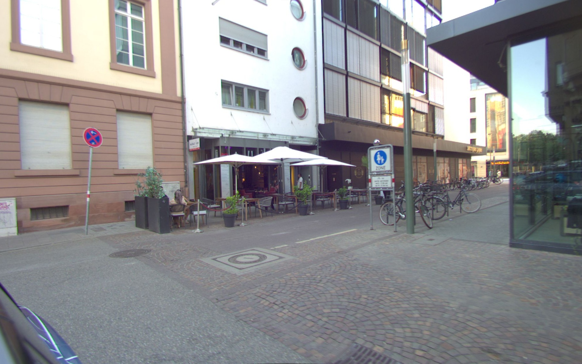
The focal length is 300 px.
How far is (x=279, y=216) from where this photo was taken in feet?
39.2

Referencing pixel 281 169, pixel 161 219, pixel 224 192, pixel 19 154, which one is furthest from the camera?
pixel 281 169

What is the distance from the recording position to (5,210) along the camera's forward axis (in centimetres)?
881

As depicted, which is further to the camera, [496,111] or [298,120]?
[496,111]

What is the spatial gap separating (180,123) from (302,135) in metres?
7.39

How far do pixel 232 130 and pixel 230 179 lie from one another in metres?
2.27

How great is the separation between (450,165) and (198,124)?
30.6 m

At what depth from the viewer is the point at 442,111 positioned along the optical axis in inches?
1270

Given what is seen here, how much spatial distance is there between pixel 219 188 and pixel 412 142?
9.99 metres

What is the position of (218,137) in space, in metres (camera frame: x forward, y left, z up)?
(14.19, 3.18, 1.96)

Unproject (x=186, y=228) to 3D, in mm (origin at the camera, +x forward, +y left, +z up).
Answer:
(9534, 3144, -1444)

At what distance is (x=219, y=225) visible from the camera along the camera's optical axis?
9.91 metres

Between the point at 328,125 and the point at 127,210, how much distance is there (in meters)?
11.9

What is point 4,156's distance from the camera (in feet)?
29.7

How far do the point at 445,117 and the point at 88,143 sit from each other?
33516 millimetres

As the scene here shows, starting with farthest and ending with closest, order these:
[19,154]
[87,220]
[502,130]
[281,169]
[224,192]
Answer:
1. [502,130]
2. [281,169]
3. [224,192]
4. [87,220]
5. [19,154]

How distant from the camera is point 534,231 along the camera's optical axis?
5925 millimetres

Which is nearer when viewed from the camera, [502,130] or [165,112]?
[165,112]

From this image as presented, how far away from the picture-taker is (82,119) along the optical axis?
34.2 ft

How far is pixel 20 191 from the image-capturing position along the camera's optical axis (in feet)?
30.5

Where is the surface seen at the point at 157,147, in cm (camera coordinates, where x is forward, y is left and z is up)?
(1213, 518, 129)

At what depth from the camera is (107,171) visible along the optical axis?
35.9 ft

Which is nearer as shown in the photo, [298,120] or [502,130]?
[298,120]
